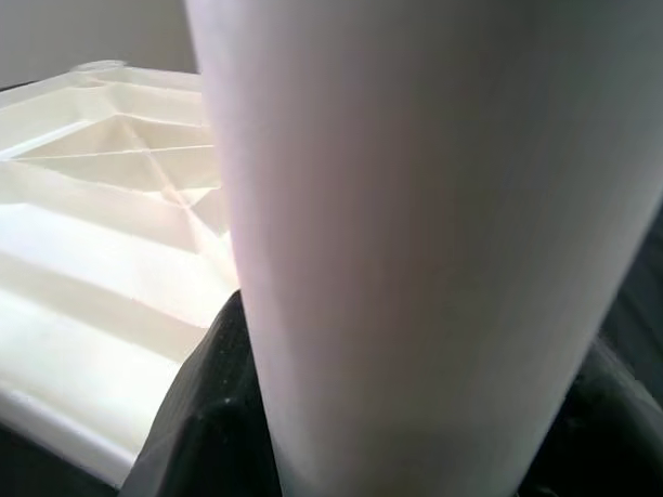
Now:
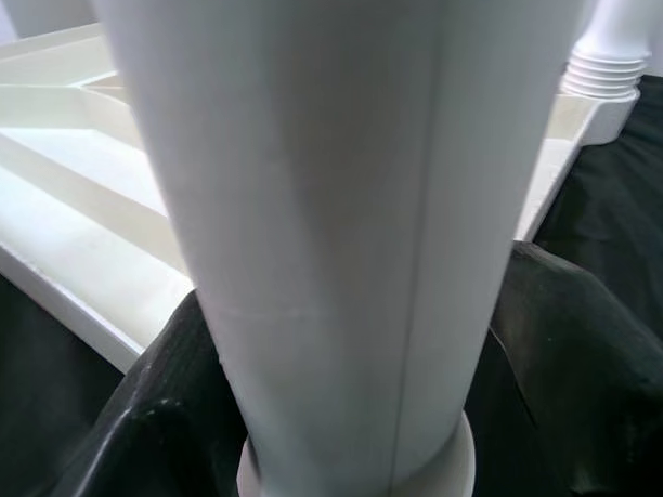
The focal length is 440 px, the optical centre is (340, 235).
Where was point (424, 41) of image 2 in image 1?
out of view
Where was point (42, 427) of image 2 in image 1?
out of view
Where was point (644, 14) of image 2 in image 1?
out of view
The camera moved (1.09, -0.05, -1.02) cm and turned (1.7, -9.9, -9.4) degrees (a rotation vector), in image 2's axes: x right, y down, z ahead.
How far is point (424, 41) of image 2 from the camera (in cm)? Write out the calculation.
Match in image 1: out of view, so can't triangulate
Estimated depth ≈ 3.7 cm
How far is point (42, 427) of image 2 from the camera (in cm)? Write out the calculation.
Match in image 1: out of view, so can't triangulate
Estimated depth ≈ 15.6 cm
